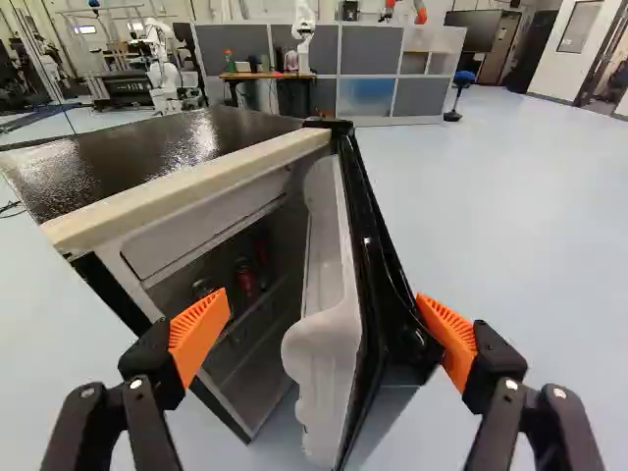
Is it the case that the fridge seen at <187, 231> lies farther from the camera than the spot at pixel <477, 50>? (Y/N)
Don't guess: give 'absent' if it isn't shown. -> N.
